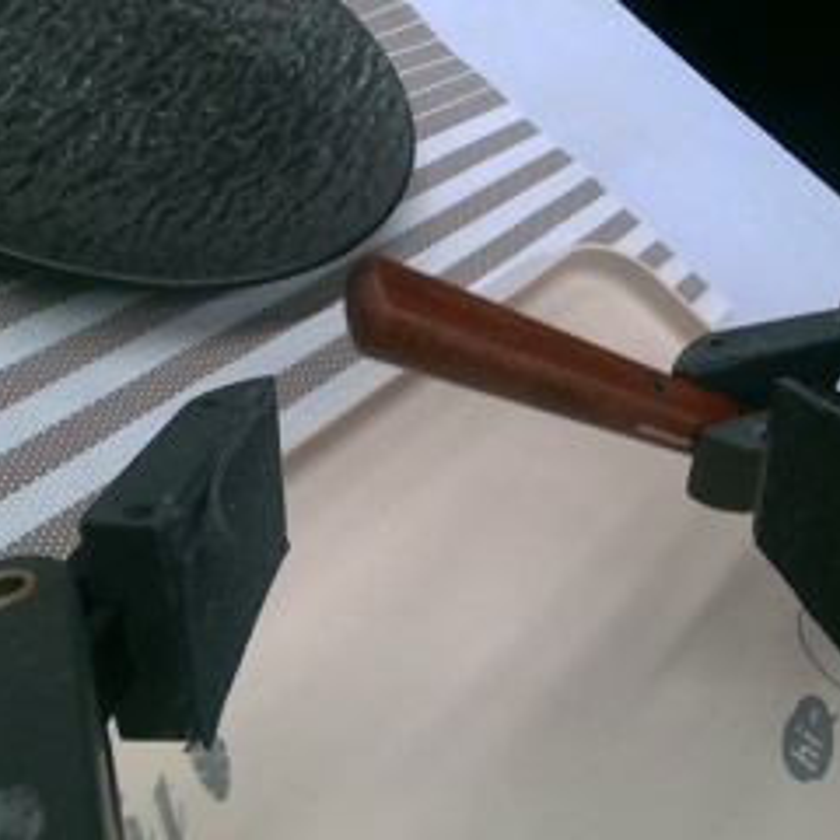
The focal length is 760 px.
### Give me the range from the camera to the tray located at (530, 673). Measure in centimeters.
Roughly 22.4 cm

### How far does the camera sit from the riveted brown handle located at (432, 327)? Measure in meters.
Roughly 0.116 m

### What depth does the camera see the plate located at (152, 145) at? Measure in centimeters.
Roughly 26.3 cm

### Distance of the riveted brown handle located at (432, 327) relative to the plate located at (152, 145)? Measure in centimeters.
Roughly 19.5 cm

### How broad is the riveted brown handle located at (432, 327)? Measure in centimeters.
Roughly 1.4 cm

